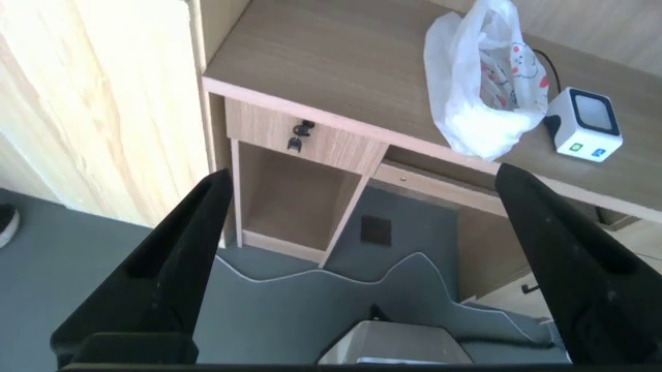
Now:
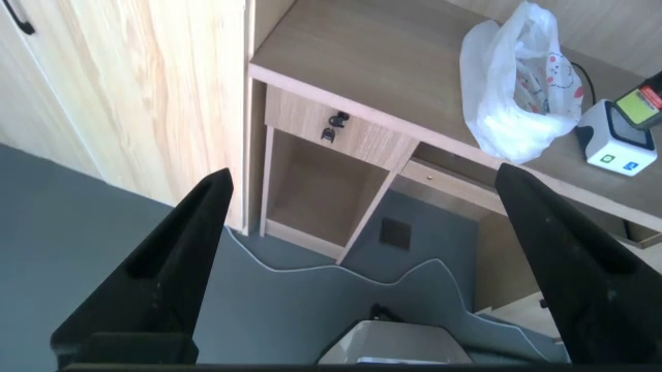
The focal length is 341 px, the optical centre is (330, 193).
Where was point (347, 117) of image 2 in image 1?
[312, 125]
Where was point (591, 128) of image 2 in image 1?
[558, 117]
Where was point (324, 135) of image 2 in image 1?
[290, 145]
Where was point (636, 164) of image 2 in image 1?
[604, 150]
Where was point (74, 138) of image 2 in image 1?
[25, 165]
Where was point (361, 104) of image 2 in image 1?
[325, 112]
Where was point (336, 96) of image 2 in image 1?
[299, 105]
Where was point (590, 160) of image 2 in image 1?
[559, 150]
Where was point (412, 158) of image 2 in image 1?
[383, 161]
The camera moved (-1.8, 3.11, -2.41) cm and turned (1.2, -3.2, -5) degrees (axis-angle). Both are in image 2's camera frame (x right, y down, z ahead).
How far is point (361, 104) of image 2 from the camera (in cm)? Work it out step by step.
Match in image 1: (325, 112)
Lens distortion: small
With the camera's turn undone = (325, 112) rotated by (-1.2, 3.2, 5) degrees = (351, 120)
Shift in y = 120 - 104 = 16 px
Pixels from centre = 120 - 193 = -73 px
Depth = (focal length * move down - pixels from centre * move ahead) / shift = (341 * 3.11 - (-73) * (-2.41)) / 16 = (1060.51 - 175.93) / 16 = 884.58 / 16 = 55.3 cm
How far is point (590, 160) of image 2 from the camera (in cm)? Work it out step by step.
Match in image 1: (559, 150)
Lens distortion: small
With the camera's turn undone = (559, 150) rotated by (-1.2, 3.2, 5) degrees = (590, 177)
Shift in y = 177 - 160 = 17 px
Pixels from centre = 177 - 193 = -16 px
Depth = (focal length * move down - pixels from centre * move ahead) / shift = (341 * 3.11 - (-16) * (-2.41)) / 17 = (1060.51 - 38.56) / 17 = 1021.95 / 17 = 60.1 cm
